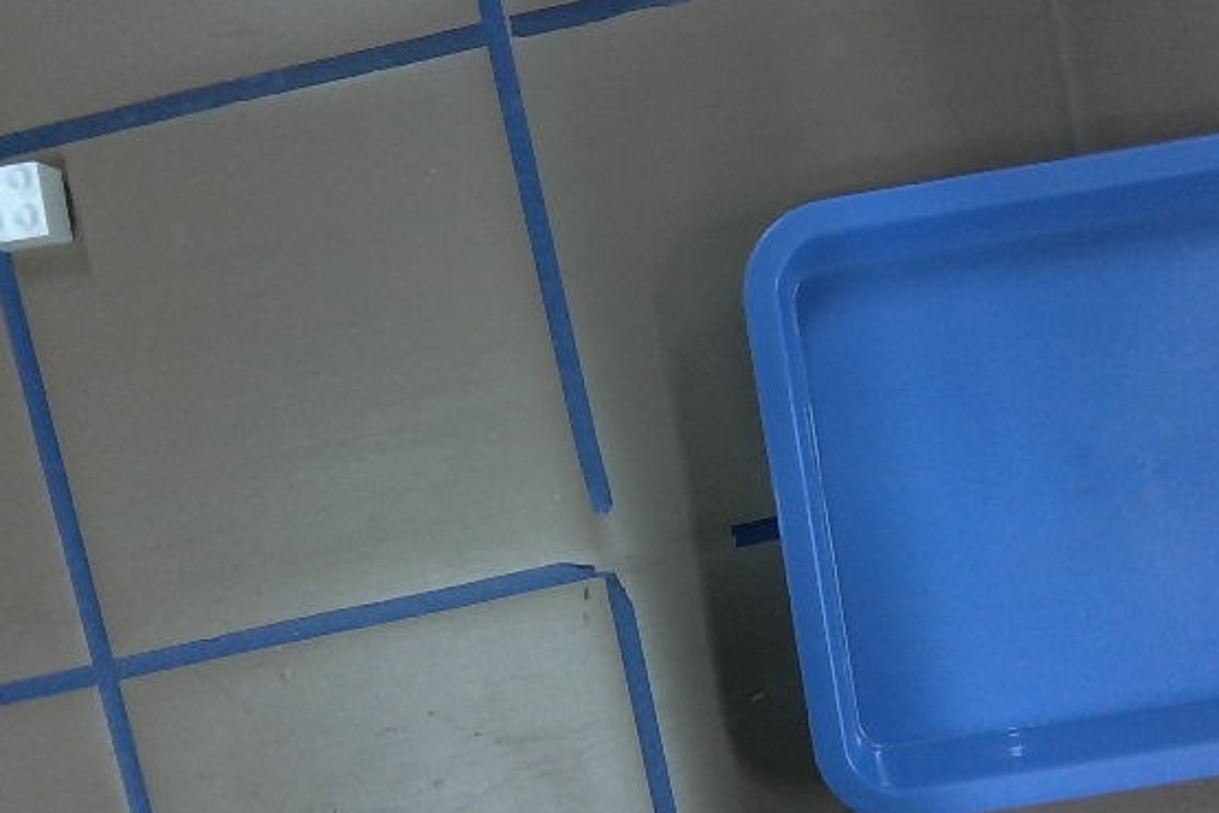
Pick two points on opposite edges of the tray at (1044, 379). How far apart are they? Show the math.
True span ≈ 26.4 cm
Edges: (1032, 166), (1129, 787)
Span in the image = √((1129 − 1032)² + (787 − 166)²) = 629 px
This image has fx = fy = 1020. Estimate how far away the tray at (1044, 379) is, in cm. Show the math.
Depth = focal length × true span ÷ span in the image = 1020 × 26.4 ÷ 629 = 42.8 cm
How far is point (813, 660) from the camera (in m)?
0.429
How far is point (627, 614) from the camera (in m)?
0.466
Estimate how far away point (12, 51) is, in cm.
45.4
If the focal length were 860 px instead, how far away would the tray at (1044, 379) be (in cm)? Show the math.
Depth = focal length × true span ÷ span in the image = 860 × 26.4 ÷ 629 = 36.1 cm
